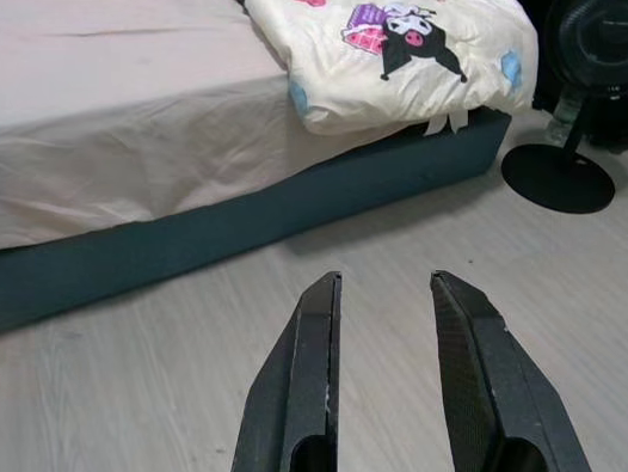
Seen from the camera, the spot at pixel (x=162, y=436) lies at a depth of 0.790 metres.
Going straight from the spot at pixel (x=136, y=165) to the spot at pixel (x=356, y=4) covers 0.518 metres.
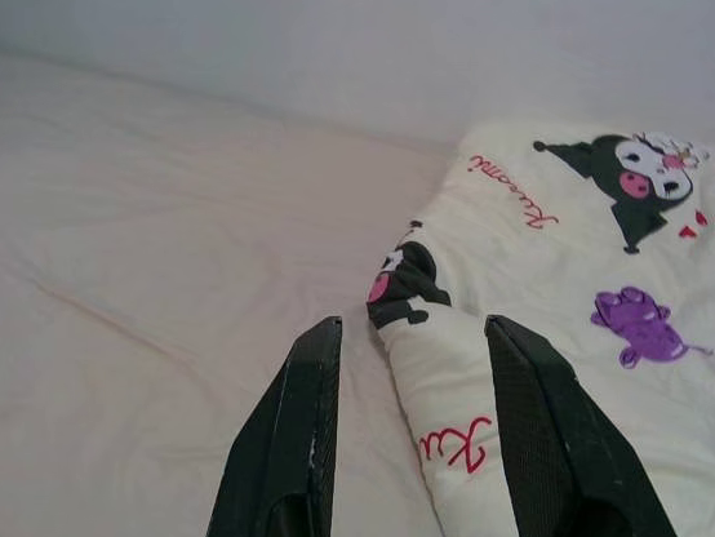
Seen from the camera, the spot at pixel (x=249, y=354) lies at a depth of 0.514 metres.
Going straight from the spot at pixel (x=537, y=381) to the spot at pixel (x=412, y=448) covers 0.380 metres.
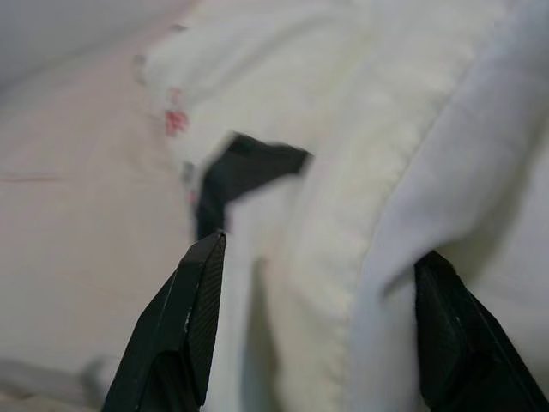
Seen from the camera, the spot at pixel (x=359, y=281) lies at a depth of 0.077 metres.
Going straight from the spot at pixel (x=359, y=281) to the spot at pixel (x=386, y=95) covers 0.055 metres.
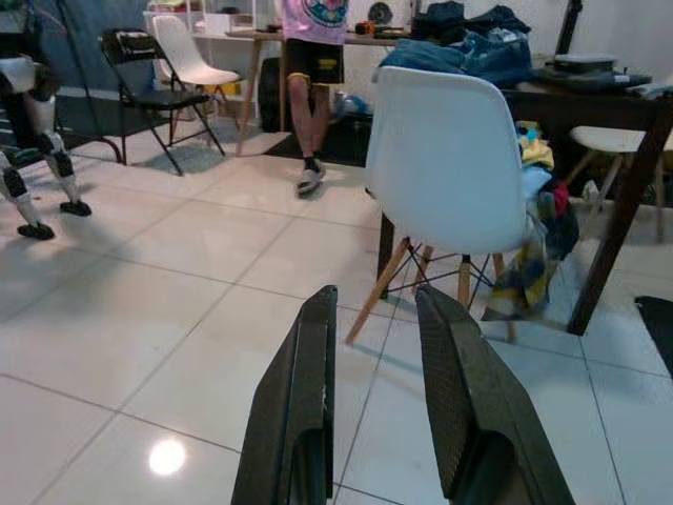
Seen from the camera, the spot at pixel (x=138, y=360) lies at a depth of 1.066 metres.
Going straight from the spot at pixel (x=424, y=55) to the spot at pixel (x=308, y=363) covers 1.101 metres.
